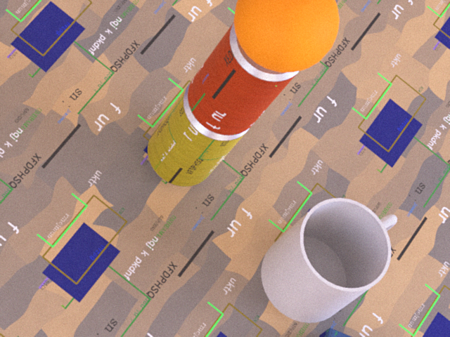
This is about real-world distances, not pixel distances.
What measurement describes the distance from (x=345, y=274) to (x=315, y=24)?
35.7 centimetres

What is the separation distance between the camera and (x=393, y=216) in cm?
138.5

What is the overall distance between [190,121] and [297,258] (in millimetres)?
154

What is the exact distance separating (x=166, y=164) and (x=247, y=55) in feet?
0.700

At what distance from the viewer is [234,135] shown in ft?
4.330

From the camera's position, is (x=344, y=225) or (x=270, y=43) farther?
(x=344, y=225)

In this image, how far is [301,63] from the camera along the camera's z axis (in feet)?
3.830

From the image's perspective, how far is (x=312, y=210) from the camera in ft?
4.401

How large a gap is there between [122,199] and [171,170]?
53 mm

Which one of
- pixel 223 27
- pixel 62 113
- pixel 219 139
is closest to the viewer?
pixel 219 139

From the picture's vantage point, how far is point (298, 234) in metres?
1.333

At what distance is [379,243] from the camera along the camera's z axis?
1.369 meters

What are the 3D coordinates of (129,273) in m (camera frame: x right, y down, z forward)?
(-0.087, 0.095, 1.371)

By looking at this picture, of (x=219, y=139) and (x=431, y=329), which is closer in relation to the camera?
(x=219, y=139)

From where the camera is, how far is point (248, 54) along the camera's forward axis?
117.9 cm

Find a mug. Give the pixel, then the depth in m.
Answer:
(333,253), 1.442 m

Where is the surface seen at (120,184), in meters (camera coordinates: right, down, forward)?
(-0.097, 0.015, 1.401)

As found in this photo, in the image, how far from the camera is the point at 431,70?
1563 mm
